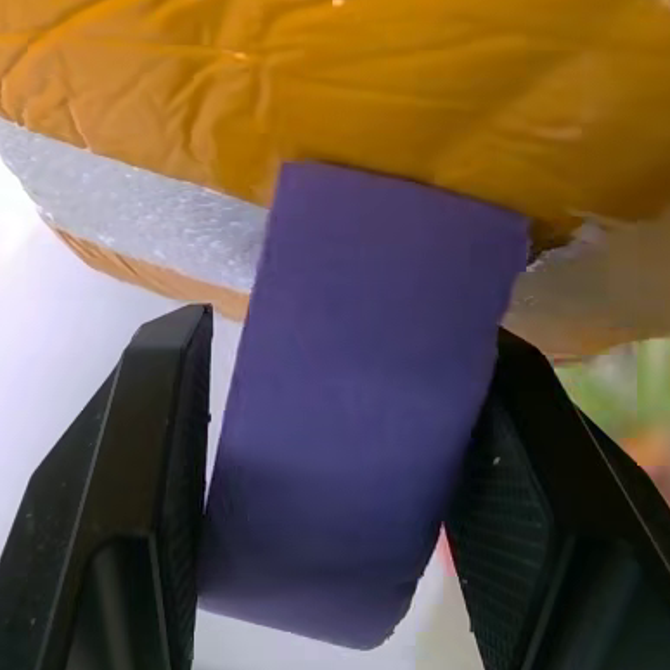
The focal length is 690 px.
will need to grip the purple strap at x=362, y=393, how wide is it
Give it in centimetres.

Approx. 2.6 cm

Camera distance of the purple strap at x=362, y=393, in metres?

Approx. 0.072 m

